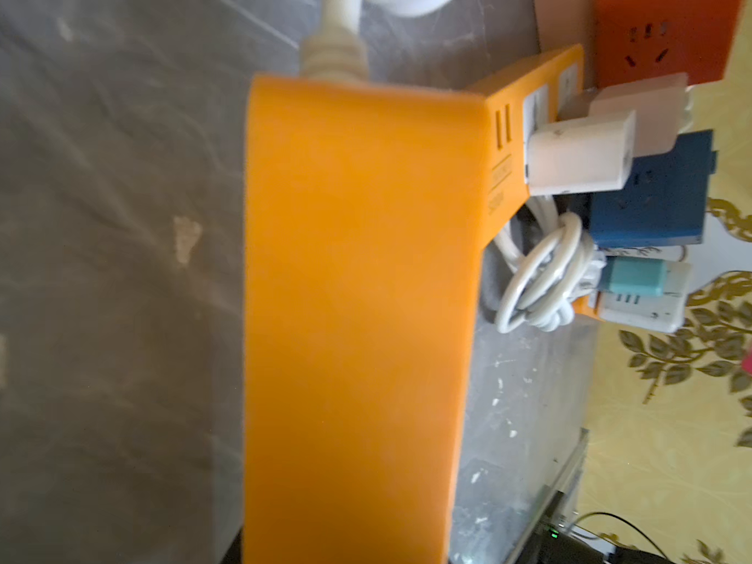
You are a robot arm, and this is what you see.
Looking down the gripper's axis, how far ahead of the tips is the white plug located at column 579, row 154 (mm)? 102 millimetres in the pointing direction.
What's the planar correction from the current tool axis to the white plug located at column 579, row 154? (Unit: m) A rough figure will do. Shift 0.10 metres to the right and 0.08 metres up.
